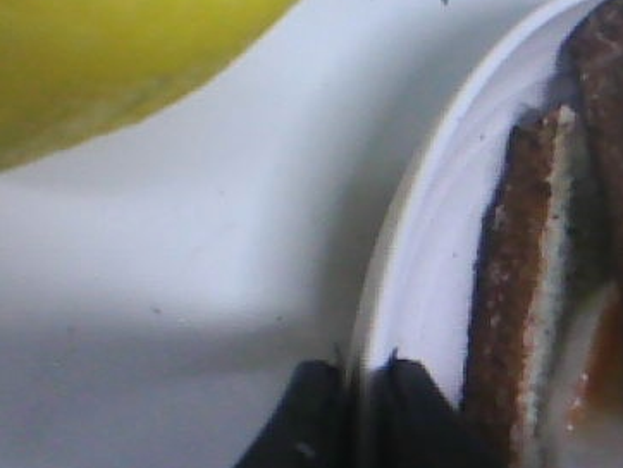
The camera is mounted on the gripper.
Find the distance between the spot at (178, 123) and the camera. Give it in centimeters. 14.6cm
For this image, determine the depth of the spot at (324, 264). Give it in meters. 0.160m
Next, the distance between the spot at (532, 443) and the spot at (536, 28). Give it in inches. 3.1in
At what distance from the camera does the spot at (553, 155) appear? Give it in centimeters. 16.6cm
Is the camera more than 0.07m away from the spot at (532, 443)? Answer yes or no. yes
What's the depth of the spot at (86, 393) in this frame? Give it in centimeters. 12.8cm
